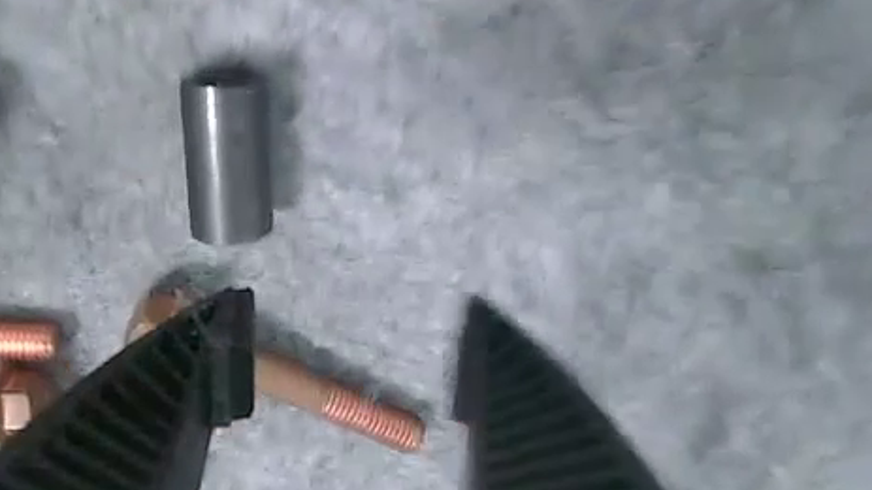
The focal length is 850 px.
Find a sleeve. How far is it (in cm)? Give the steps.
Pixel: (226, 155)
Edges: (224, 63), (230, 243)
Span in the image = sqrt((230 - 224)^2 + (243 - 63)^2) = 180 px
True span: about 3.9 cm
Depth = focal length * true span / span in the image = 850 * 3.9 / 180 = 18.4 cm
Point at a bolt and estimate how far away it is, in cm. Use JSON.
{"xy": [336, 408], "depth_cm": 19.9}
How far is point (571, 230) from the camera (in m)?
0.194
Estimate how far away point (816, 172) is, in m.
0.189
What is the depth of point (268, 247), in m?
0.194
